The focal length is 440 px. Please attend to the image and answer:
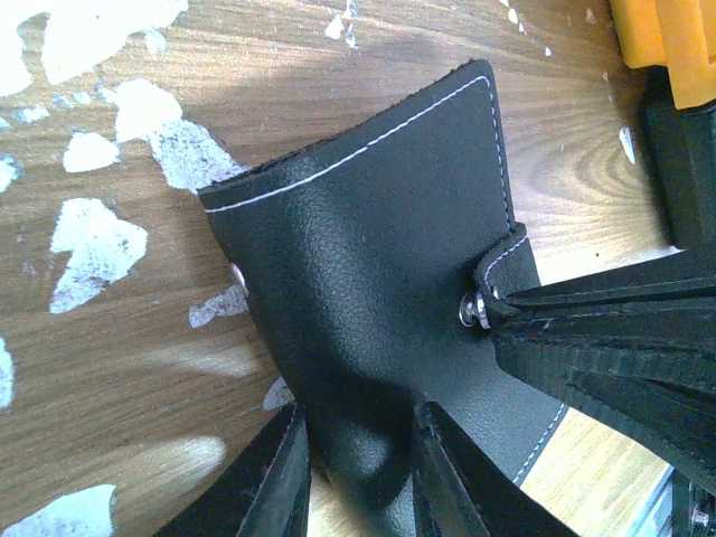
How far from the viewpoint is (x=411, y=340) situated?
0.299 feet

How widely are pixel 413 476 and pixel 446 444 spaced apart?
1.14 inches

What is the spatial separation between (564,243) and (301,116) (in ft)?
0.407

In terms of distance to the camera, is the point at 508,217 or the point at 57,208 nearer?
the point at 57,208

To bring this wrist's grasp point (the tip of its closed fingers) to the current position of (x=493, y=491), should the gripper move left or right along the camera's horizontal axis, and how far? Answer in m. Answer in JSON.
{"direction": "right", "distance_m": 0.018}

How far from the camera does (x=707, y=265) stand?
76mm

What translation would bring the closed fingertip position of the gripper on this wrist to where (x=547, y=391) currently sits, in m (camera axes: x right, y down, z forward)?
(0.042, -0.008, 0.001)

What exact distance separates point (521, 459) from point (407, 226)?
0.083 metres

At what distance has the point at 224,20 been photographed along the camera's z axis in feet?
0.266

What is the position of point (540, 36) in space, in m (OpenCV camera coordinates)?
(0.064, -0.082, 0.150)

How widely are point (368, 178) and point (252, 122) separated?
0.027 m

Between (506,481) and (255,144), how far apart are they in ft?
0.240

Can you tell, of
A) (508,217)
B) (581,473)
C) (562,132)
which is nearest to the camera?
(508,217)

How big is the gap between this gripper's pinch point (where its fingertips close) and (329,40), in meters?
0.086

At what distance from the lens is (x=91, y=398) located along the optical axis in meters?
0.072

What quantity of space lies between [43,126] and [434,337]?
0.262 feet

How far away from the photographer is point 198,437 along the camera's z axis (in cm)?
8.4

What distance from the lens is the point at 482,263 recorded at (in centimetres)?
10.2

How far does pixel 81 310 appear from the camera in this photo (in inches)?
2.76

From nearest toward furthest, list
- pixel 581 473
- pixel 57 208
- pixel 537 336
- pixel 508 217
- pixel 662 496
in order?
pixel 57 208 → pixel 537 336 → pixel 508 217 → pixel 581 473 → pixel 662 496

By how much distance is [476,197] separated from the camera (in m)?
0.101

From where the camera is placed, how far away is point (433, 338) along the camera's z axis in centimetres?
9.6

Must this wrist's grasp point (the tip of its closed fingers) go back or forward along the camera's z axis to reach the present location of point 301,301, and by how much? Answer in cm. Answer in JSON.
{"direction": "back", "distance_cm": 2.2}

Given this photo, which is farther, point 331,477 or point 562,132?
point 562,132

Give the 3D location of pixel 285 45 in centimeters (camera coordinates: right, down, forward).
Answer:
(-1.4, -4.7, 9.0)

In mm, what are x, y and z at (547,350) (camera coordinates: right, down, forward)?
(38, 15, 87)
